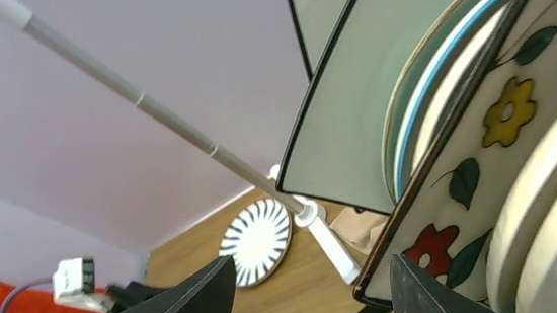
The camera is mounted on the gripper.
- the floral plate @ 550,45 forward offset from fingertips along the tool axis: 8.4 centimeters.
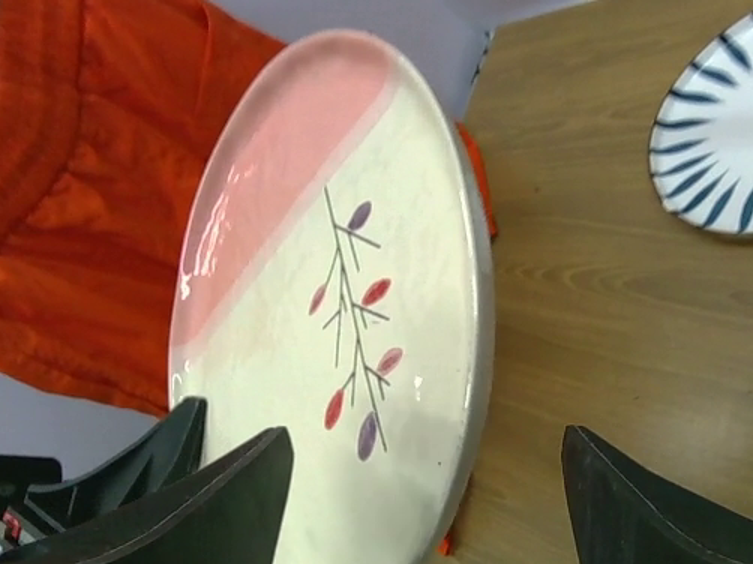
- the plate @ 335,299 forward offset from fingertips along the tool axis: 5.7 centimeters.
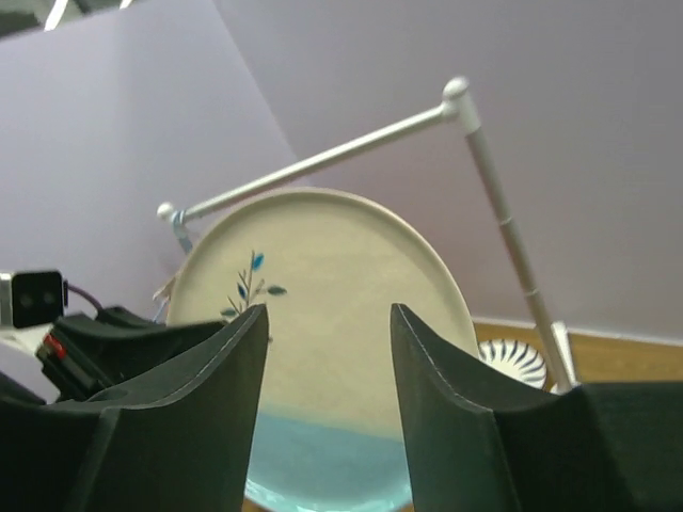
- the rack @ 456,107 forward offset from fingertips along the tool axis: 37.9 centimeters.
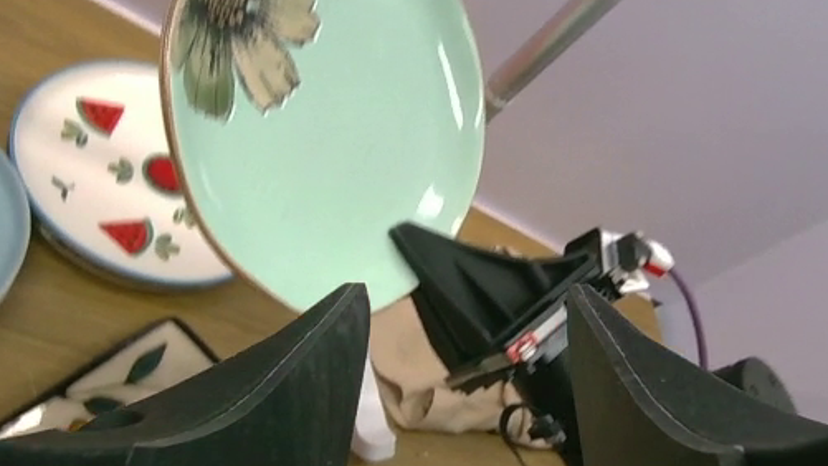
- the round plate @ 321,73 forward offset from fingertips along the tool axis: 16.3 centimeters.
